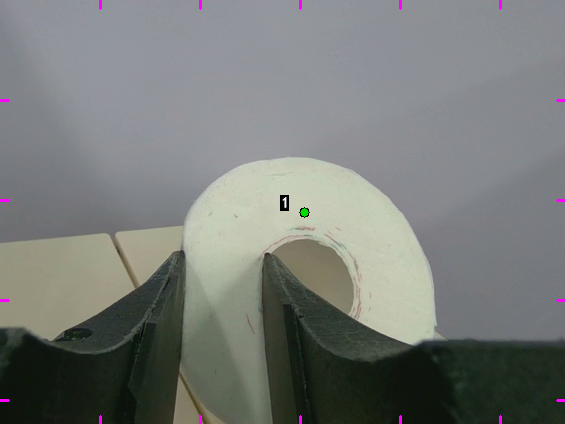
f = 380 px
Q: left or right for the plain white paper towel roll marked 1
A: right
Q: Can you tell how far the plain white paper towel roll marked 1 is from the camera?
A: 5.7 inches
